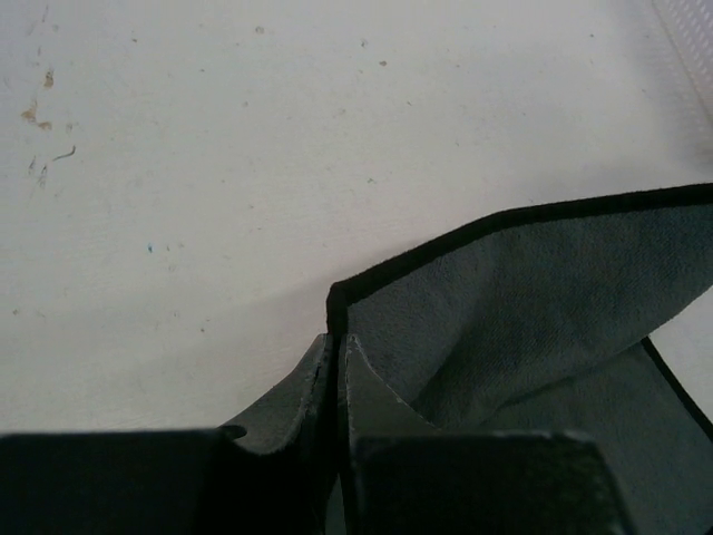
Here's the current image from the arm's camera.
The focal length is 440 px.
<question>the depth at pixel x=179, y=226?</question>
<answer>0.281 m.</answer>
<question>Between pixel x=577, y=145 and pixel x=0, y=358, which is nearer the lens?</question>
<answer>Pixel x=0, y=358.</answer>
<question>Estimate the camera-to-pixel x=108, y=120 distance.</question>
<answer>0.302 m.</answer>
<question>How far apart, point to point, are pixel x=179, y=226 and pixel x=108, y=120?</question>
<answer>0.100 m.</answer>
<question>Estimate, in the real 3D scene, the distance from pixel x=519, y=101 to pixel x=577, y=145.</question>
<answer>0.065 m.</answer>
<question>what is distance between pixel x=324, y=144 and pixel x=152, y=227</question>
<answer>0.137 m.</answer>
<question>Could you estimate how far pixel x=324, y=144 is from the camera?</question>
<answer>0.330 m.</answer>
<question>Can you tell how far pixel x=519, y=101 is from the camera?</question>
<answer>0.392 m.</answer>
